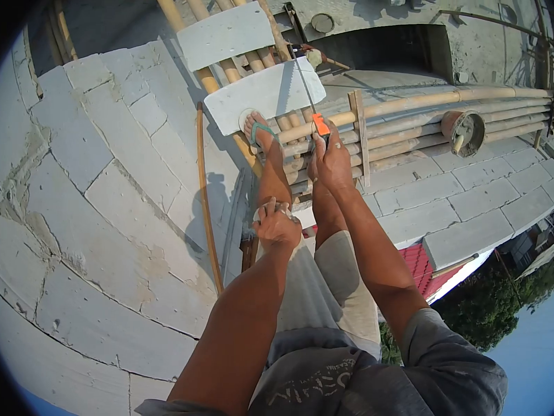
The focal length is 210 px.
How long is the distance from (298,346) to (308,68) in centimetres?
90.6

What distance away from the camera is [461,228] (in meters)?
0.800

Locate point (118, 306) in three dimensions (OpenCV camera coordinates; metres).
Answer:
(-0.458, 0.271, 0.429)

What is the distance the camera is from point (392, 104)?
733mm

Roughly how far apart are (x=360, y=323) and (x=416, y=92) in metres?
2.523

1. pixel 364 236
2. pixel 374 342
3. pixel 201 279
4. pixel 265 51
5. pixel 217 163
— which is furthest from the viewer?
pixel 217 163

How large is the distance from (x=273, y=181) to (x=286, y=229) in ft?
0.787

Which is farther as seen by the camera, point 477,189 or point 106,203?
point 477,189

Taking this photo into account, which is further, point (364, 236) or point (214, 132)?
point (214, 132)

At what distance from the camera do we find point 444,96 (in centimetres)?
67.9

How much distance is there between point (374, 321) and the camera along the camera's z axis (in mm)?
448

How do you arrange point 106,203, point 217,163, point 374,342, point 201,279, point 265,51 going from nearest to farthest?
point 374,342
point 106,203
point 265,51
point 201,279
point 217,163

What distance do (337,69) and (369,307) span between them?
3.451 meters

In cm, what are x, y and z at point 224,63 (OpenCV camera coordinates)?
(-22.7, -58.5, 70.8)

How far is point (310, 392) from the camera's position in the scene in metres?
0.162

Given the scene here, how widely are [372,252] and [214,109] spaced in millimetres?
767

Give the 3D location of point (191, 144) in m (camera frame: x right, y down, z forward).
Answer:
(-0.457, -0.333, 1.036)

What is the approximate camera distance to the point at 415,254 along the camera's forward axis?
2.417m

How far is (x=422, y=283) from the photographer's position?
283.5 centimetres

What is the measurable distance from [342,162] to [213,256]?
0.659m

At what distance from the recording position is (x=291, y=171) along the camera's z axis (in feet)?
3.341

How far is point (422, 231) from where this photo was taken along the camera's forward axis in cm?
90.3

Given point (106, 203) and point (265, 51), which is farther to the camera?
point (265, 51)
